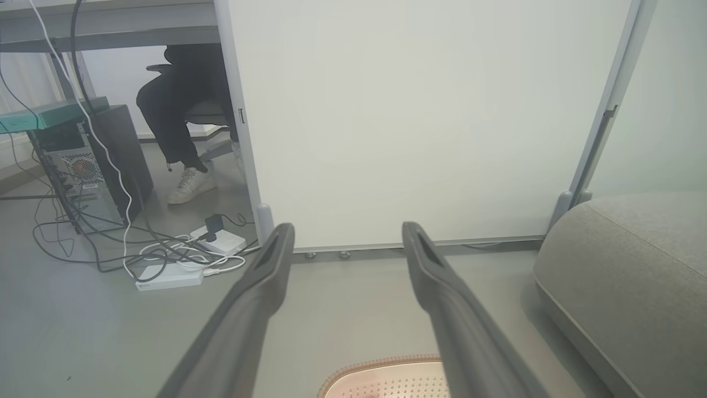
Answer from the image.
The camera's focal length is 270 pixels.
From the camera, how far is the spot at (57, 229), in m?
From the viewpoint of this photo, the spot at (57, 229) is 1.124 meters away.

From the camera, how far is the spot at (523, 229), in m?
From the viewpoint of this photo, the spot at (523, 229) is 0.911 meters away.

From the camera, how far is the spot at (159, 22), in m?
From the viewpoint of this photo, the spot at (159, 22) is 0.641 meters away.

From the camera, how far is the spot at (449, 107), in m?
From the viewpoint of this photo, the spot at (449, 107) is 0.695 meters away.

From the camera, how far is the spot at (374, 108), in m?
From the viewpoint of this photo, the spot at (374, 108) is 0.680 meters away.

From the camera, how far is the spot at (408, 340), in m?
From the viewpoint of this photo, the spot at (408, 340) is 0.660 meters away.

